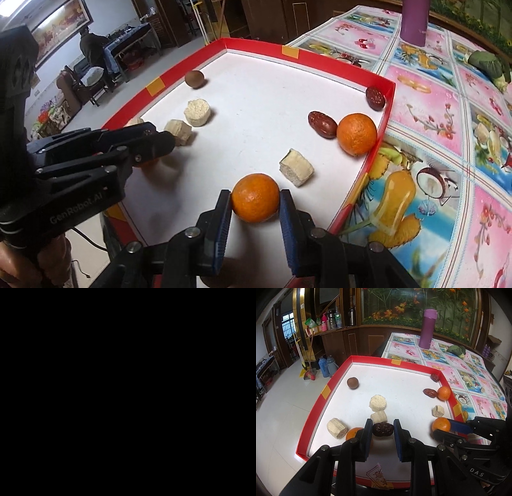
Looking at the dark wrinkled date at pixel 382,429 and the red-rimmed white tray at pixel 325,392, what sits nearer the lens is the dark wrinkled date.
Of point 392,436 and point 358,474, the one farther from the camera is point 392,436.
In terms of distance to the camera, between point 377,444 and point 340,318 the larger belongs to point 340,318.
